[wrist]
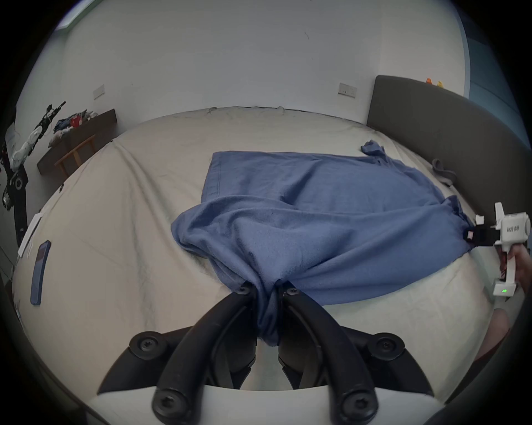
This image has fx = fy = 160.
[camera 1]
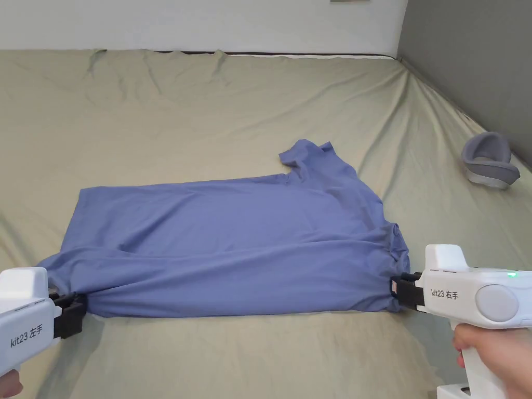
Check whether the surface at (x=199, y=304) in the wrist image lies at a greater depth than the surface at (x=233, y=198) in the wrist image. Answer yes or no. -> No.
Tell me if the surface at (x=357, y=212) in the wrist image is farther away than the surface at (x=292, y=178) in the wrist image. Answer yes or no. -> No.
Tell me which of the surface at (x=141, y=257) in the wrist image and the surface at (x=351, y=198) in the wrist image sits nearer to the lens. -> The surface at (x=141, y=257) in the wrist image.
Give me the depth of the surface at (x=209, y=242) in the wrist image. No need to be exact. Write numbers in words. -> Five inches.
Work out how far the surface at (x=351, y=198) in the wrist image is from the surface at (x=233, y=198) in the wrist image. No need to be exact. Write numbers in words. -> Eight inches.
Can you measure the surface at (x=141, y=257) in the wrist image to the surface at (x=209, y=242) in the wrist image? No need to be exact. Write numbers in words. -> Four inches.
